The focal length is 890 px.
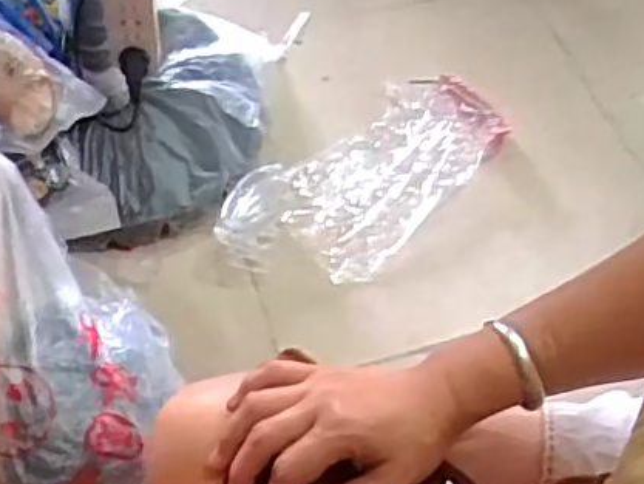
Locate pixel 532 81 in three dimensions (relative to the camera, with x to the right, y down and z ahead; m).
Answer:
(0.326, -0.249, 1.414)

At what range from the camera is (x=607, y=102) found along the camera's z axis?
140.6 centimetres

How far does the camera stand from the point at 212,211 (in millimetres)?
1166

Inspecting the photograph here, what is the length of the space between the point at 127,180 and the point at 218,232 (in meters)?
0.134

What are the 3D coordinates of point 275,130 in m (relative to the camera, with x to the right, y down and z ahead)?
(-0.069, -0.164, 1.322)

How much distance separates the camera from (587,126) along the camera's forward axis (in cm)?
135.2

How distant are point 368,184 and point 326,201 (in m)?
0.068

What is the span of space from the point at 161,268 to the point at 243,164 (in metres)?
0.182

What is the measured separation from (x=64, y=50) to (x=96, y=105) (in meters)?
0.091

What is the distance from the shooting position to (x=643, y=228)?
127.4 centimetres

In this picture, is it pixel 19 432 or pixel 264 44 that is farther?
pixel 264 44

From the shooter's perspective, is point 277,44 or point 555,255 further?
point 277,44

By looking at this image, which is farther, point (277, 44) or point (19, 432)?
point (277, 44)

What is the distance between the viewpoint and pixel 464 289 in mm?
1181

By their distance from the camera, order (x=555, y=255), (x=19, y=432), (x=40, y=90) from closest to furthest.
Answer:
(x=19, y=432) < (x=40, y=90) < (x=555, y=255)

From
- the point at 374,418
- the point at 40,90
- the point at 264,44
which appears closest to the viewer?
the point at 374,418

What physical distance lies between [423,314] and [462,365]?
0.619 meters

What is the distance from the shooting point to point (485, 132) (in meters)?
1.313

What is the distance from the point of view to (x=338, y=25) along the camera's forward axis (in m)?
1.450

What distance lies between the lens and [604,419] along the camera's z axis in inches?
22.85

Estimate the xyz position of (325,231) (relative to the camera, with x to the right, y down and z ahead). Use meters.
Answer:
(0.004, -0.014, 1.186)

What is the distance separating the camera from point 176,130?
1.188 m

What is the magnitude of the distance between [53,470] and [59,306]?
169 mm
